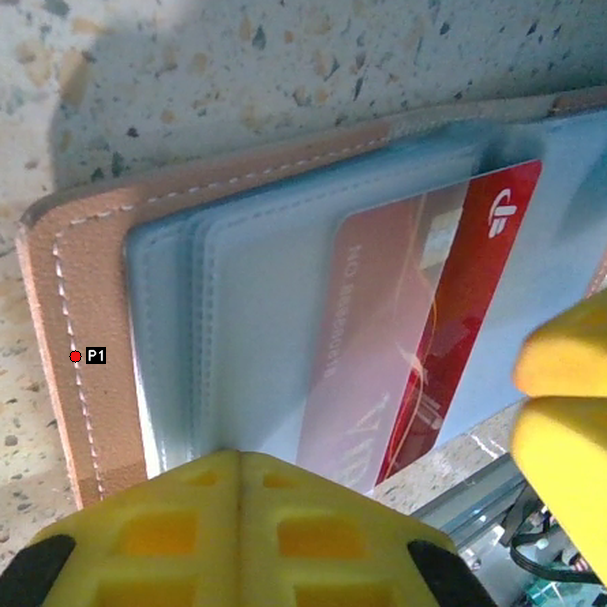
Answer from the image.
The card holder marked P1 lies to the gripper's left.
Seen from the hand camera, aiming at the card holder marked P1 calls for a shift up.
